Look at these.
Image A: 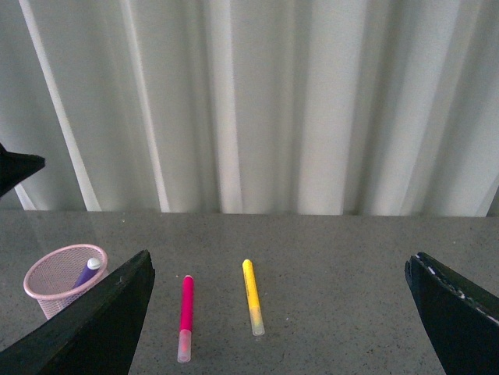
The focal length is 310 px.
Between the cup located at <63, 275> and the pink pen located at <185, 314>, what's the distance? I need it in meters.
0.164 m
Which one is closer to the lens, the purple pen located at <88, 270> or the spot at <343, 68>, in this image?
The purple pen located at <88, 270>
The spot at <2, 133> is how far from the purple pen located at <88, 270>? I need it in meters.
0.389 m
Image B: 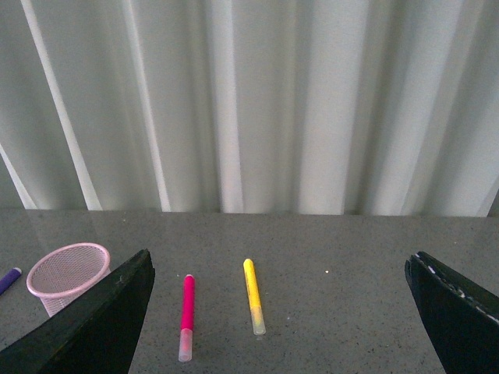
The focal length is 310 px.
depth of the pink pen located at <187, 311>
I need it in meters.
0.422 m
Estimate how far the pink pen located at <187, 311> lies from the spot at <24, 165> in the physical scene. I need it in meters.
0.470 m
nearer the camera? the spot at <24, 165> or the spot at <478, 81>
The spot at <478, 81>
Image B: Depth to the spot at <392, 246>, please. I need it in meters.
0.554 m
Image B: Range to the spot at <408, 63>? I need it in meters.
0.507 m
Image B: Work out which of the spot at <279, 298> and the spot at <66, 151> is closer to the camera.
The spot at <279, 298>
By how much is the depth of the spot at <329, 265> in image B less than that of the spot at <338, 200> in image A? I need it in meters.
0.130 m
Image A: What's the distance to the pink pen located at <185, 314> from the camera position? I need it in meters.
0.418 m
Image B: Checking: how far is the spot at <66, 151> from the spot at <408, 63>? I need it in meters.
0.668 m
